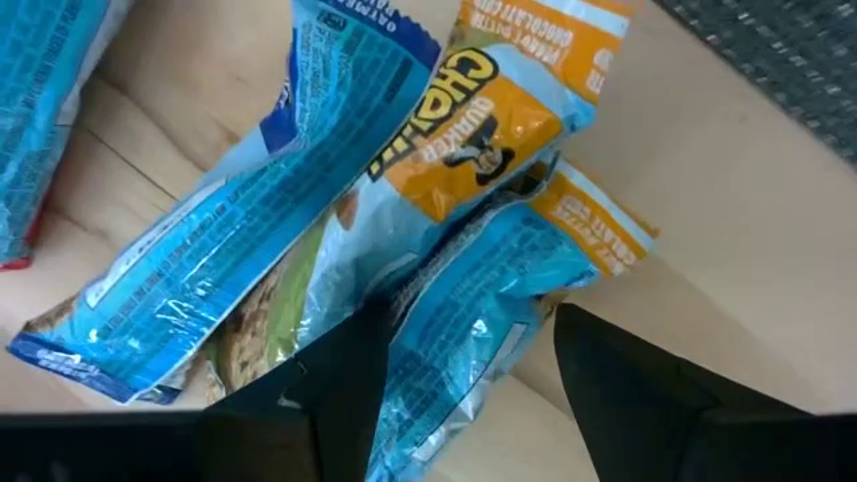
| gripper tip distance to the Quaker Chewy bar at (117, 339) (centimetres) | 9 |
